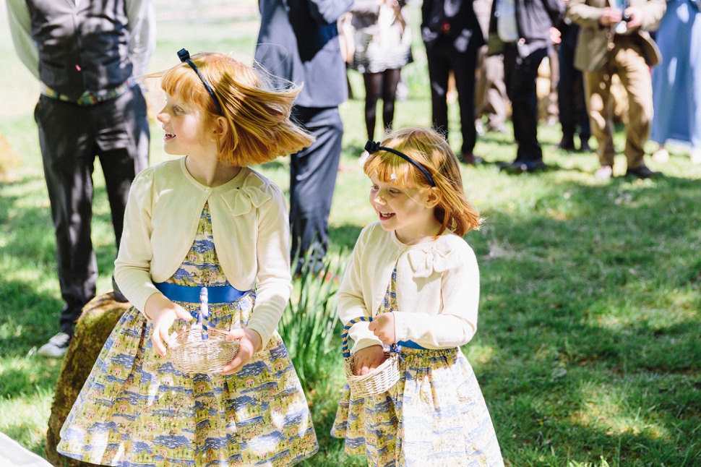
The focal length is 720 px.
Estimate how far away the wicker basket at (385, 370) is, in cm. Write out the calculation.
Opposite edges: (370, 316), (370, 396)
True size ≈ 21.2 cm
Size in pixels = 396 − 316 = 80 px
Depth = focal length × true size ÷ size in pixels = 720 × 21.2 ÷ 80 = 190.8 cm
